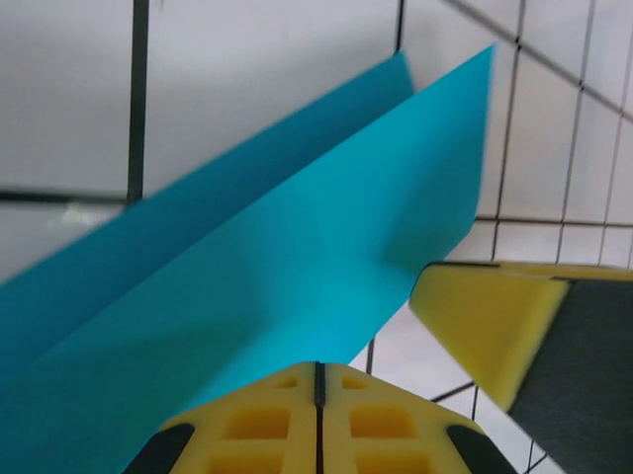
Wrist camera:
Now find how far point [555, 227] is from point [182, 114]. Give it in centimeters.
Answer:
27.7 cm.
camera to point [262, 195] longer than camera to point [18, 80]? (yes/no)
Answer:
Yes.
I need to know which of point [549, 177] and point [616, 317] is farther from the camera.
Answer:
Point [549, 177].
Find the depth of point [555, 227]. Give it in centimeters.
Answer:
28.5 cm.
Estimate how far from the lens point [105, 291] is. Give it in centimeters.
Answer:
10.4 cm.
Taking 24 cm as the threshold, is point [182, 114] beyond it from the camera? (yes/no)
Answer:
No.
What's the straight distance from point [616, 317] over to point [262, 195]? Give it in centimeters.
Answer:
10.1 cm.
